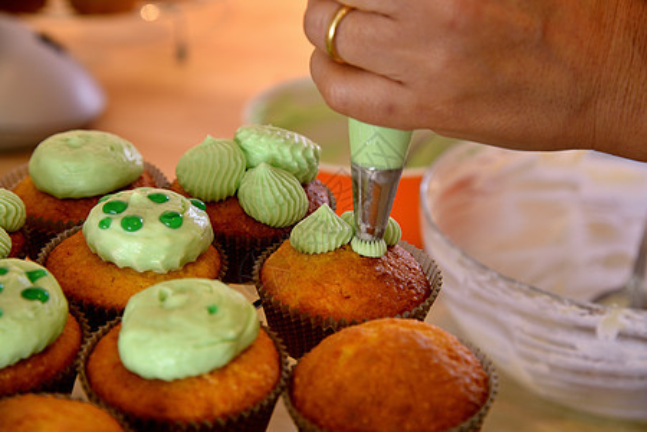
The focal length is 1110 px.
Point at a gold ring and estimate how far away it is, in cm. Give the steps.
Position in the image: (334, 32)
Edge pixels: (331, 56), (342, 5)
Size in the image = √((342 - 331)² + (56 - 5)²) = 52 px
Real size ≈ 1.9 cm
Distance from the camera = focal length × real size / size in the image = 1110 × 1.9 / 52 = 40.6 cm
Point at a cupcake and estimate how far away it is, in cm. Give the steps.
Position in the image: (340, 280)
Edge pixels: (258, 288), (437, 270)
Size in the image = √((437 - 258)² + (288 - 270)²) = 180 px
Real size ≈ 7.0 cm
Distance from the camera = focal length × real size / size in the image = 1110 × 7.0 / 180 = 43.2 cm
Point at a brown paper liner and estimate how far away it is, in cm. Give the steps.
Position in the image: (97, 310)
Edge pixels: (36, 261), (220, 280)
Size in the image = √((220 - 36)² + (280 - 261)²) = 185 px
Real size ≈ 7.2 cm
Distance from the camera = focal length × real size / size in the image = 1110 × 7.2 / 185 = 43.2 cm
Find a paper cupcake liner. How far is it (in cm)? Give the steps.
Position in the image: (325, 326)
Edge pixels: (268, 321), (442, 282)
Size in the image = √((442 - 268)² + (321 - 282)²) = 178 px
Real size ≈ 7.0 cm
Distance from the camera = focal length × real size / size in the image = 1110 × 7.0 / 178 = 43.7 cm
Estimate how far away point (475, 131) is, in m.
0.408
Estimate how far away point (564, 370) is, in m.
0.510
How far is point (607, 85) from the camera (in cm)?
41.4
